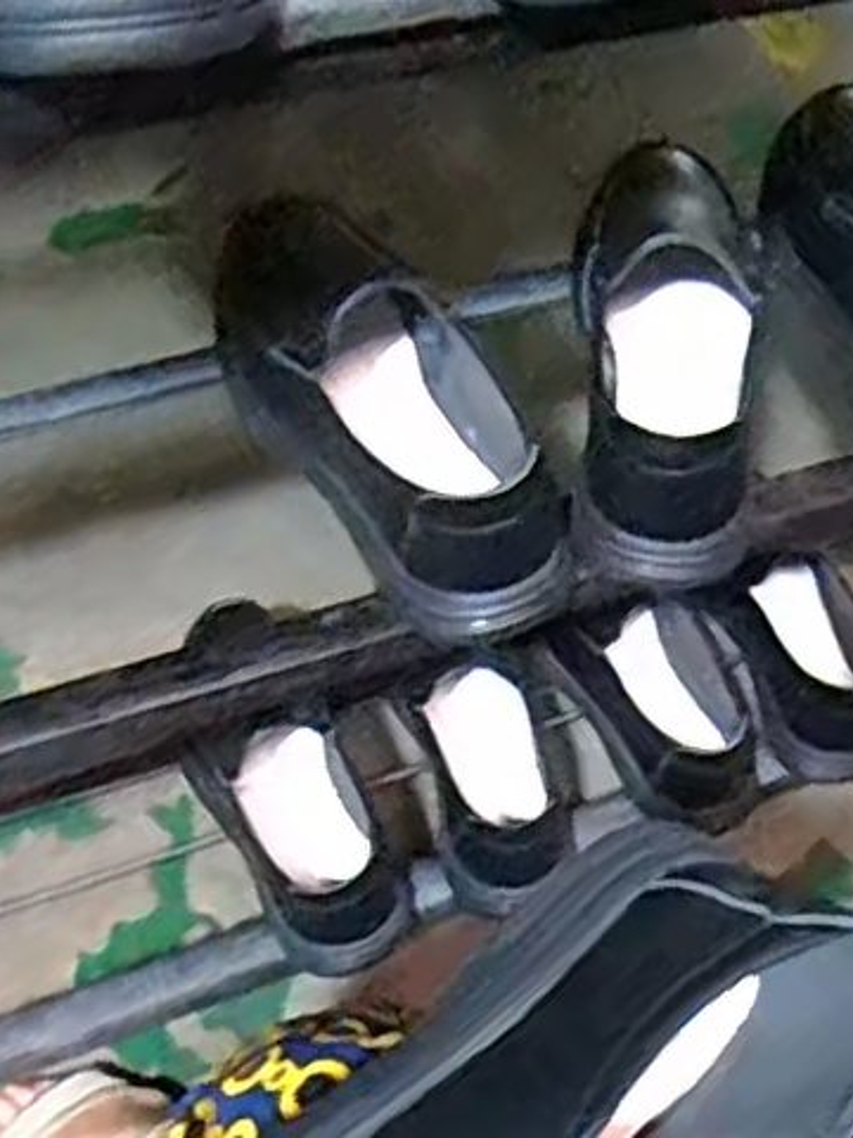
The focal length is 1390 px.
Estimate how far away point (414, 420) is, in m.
0.614
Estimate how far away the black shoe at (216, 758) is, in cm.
88.4
